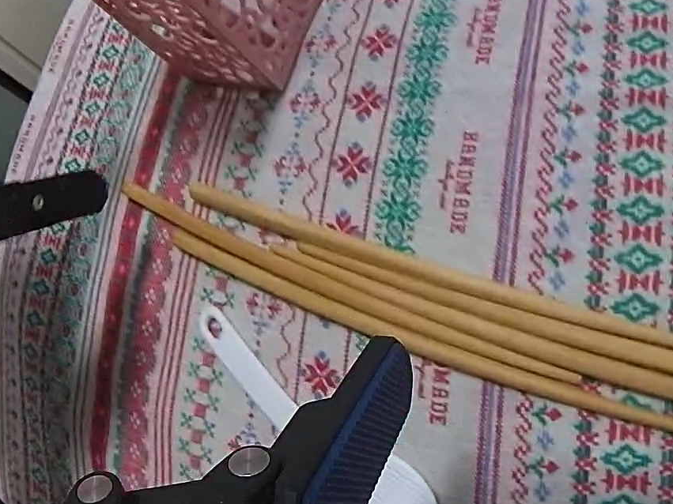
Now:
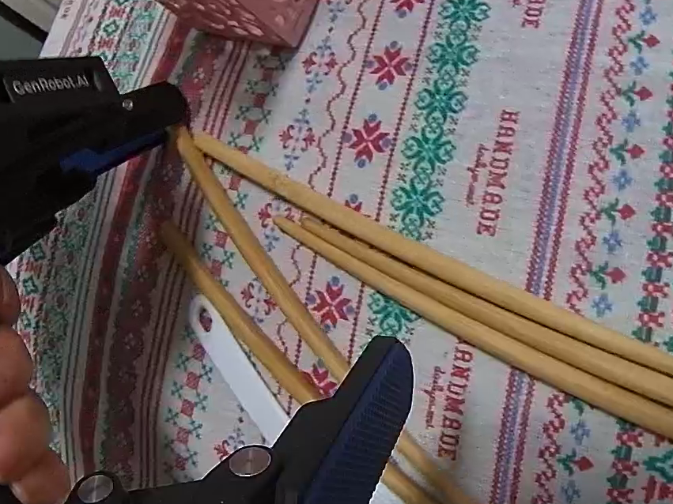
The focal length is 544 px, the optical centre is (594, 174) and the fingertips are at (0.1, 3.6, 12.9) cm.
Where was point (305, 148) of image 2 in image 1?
[297, 174]
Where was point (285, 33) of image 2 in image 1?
[274, 78]
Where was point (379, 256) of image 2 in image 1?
[364, 265]
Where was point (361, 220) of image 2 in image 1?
[346, 236]
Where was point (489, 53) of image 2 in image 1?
[450, 86]
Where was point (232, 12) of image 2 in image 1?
[228, 60]
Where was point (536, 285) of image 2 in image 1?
[502, 270]
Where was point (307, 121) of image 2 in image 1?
[297, 152]
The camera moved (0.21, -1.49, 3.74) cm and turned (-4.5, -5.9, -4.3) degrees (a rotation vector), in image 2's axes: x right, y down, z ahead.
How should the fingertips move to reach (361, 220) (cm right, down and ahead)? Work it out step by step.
Same point in image 1: (346, 236)
Lens distortion: too large to triangulate
Depth by eye ~ 15.6 cm
Right of the camera ~ -7.2 cm
Down from the camera ~ 1.4 cm
From the fingertips = (right, down, depth) - fingertips = (-7.2, 1.4, 15.6) - (0.1, 3.6, 12.9) = (-7.3, -2.2, 2.7) cm
Between the fingers? no
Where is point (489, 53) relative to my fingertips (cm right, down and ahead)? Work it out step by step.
Same point in image 1: (450, 86)
Lens distortion: too large to triangulate
Depth by eye ~ 16.9 cm
Right of the camera ~ -3.4 cm
Down from the camera ~ -3.9 cm
From the fingertips = (right, down, depth) - fingertips = (-3.4, -3.9, 16.9) - (0.1, 3.6, 12.9) = (-3.5, -7.5, 4.0) cm
Between the fingers? no
